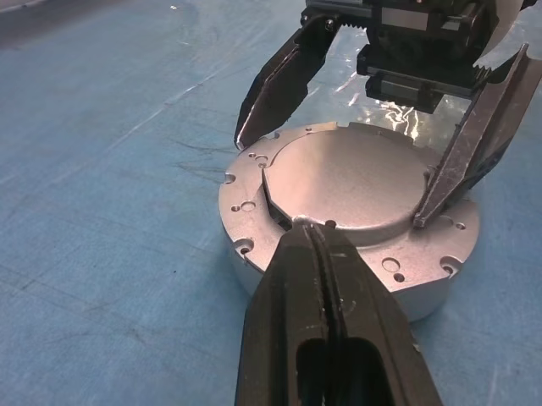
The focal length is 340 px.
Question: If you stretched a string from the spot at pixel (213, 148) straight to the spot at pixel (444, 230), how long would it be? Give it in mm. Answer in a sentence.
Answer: The real-world distance between the spot at pixel (213, 148) and the spot at pixel (444, 230) is approximately 146 millimetres.

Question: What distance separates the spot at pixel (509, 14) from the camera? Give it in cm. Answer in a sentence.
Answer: From the lens, the spot at pixel (509, 14) is about 12.9 centimetres away.

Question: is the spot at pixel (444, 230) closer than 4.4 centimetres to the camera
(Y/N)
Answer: N

